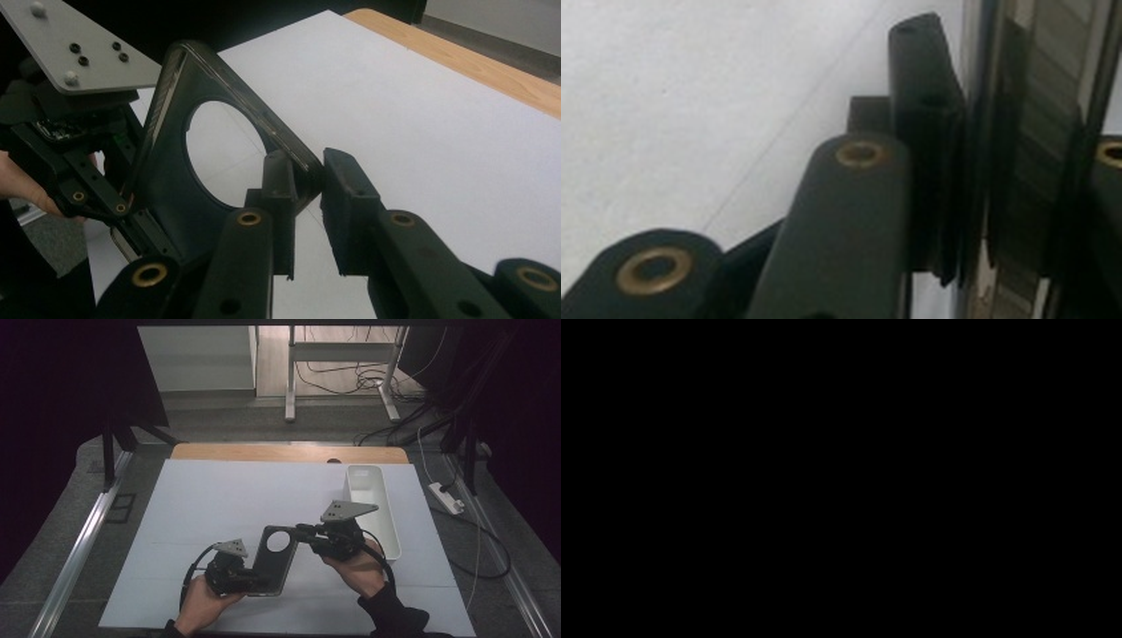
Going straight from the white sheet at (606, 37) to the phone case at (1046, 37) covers 5 in.
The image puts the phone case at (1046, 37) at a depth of 2 in.
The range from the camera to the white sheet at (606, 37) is 7 in.
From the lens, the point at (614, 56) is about 7 in away.
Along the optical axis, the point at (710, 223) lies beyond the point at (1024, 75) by 4 in.
